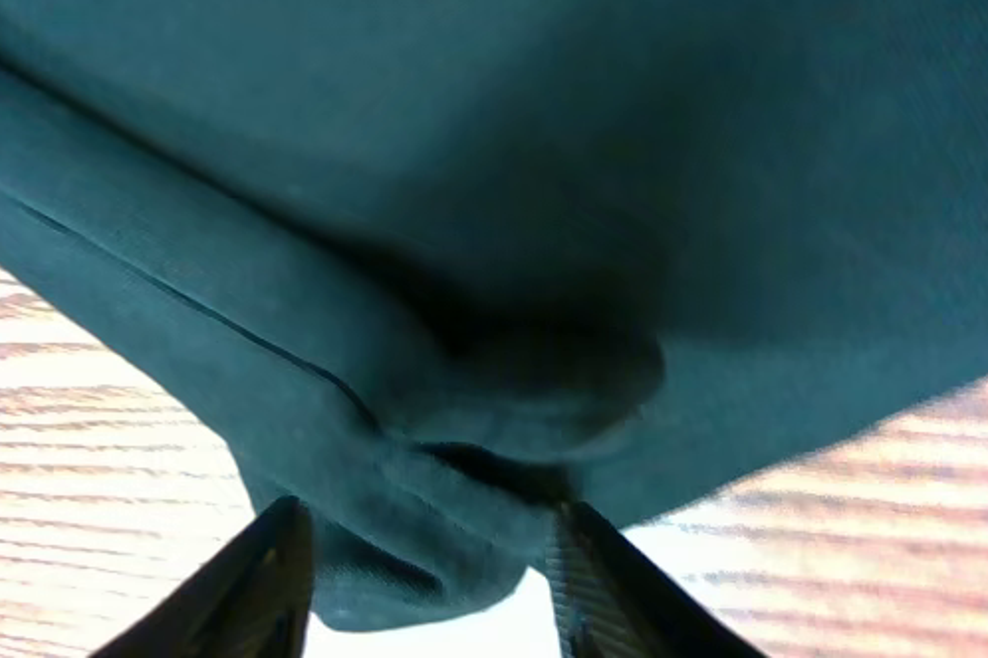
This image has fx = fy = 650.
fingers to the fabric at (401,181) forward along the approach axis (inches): 1.9
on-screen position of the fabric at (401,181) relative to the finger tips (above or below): above
